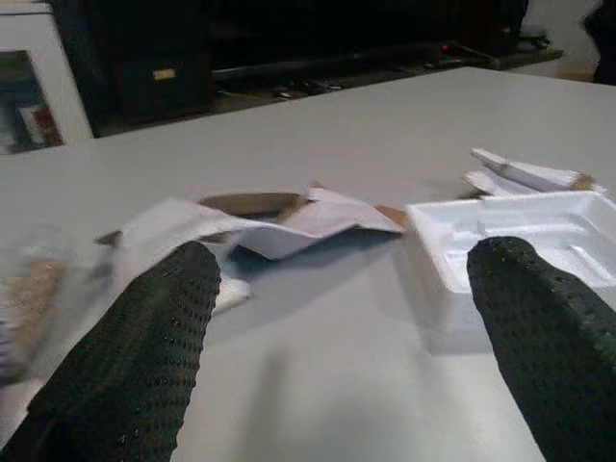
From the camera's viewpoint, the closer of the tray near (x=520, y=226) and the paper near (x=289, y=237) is the paper.
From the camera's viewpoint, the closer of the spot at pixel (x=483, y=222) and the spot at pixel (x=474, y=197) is the spot at pixel (x=483, y=222).
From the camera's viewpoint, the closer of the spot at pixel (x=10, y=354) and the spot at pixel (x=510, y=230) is the spot at pixel (x=10, y=354).
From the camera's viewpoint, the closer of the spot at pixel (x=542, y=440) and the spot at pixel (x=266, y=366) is the spot at pixel (x=542, y=440).
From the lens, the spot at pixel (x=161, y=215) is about 10.9 inches away.
